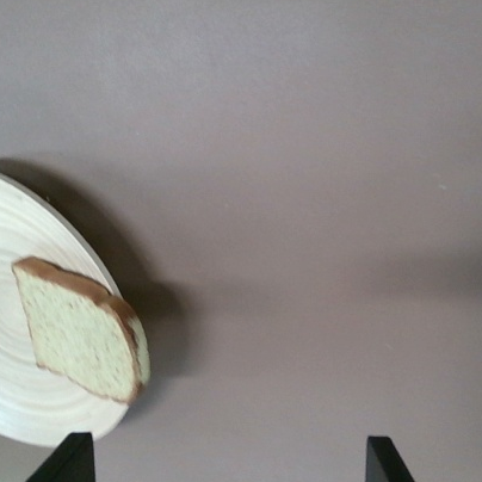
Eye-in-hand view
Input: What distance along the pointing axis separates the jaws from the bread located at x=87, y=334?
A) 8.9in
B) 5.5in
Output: A) 8.9in
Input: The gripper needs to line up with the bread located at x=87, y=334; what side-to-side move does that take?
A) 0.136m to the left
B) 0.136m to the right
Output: A) 0.136m to the left
